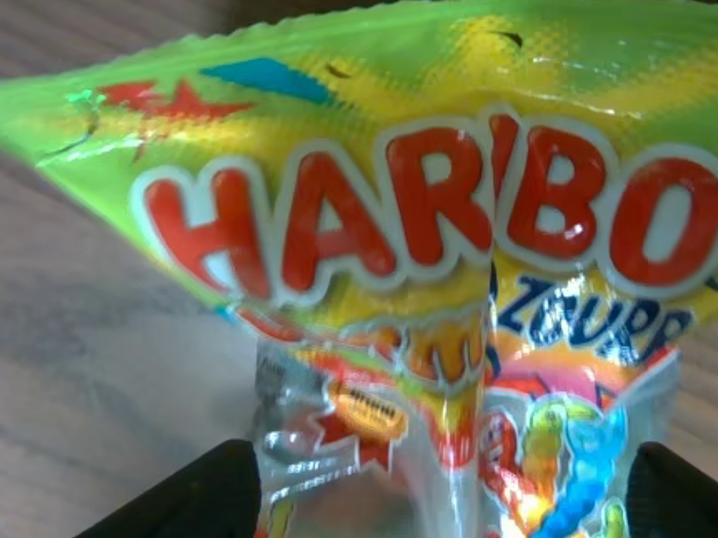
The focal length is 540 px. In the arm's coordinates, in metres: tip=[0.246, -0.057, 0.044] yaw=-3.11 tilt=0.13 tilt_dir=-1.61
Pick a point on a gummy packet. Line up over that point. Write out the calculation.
Gummy packet: at (613, 144)
Spot straight below the gripper: (434, 335)
Offset right in the picture ≈ 0.030 m
Offset up in the picture ≈ 0.055 m
Picture right, in the arm's axes = (cos(yaw), sin(yaw)) = (cos(-3.11), sin(-3.11)) = (-1.000, -0.032)
Picture up, in the arm's axes = (-sin(yaw), cos(yaw)) = (0.032, -1.000)
Move = offset right × picture right + offset up × picture up = 0.030 × (-1.000, -0.032) + 0.055 × (0.032, -1.000) = (-0.028, -0.056) m
Goal = tip + move = (0.246, -0.057) + (-0.028, -0.056) = (0.218, -0.113) m
Distance to move = √((-0.028)² + (-0.056)²) = 0.063 m
Lined up before moving (within 0.02 m)? 0.063 ≥ 0.02, so no
